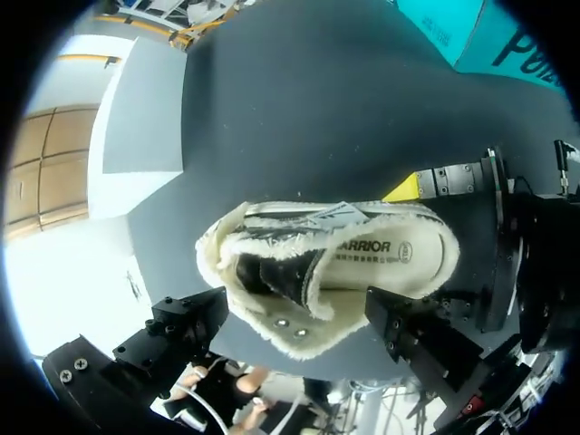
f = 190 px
What depth does the camera see the shoe at <316, 273> at, in millimetres? Format: JSON
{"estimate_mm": 118}
If I'm looking through this camera, how far away is the surface at <207, 298>, in millimetres? Format: JSON
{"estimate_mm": 85}
Which one is closer up, the surface at <210, 168> or the surface at <445, 289>? Format: JSON
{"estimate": "surface at <445, 289>"}
depth of the surface at <207, 166>
I need it in millimetres. Format: JSON
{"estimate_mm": 240}
Who is nearer to the camera, the surface at <441, 214> or the surface at <216, 116>? Format: JSON
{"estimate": "surface at <441, 214>"}
